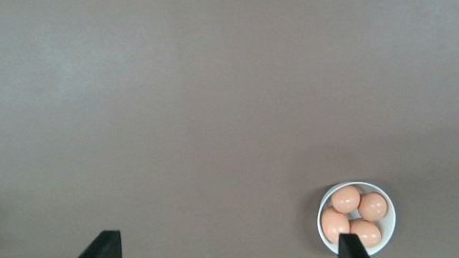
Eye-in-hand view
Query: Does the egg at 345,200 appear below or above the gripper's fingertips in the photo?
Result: Above.
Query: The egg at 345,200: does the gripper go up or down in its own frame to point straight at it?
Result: Down.
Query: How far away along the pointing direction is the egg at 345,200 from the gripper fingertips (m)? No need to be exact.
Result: ~0.36 metres.
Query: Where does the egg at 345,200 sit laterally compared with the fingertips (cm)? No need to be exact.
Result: Right by 14 centimetres.
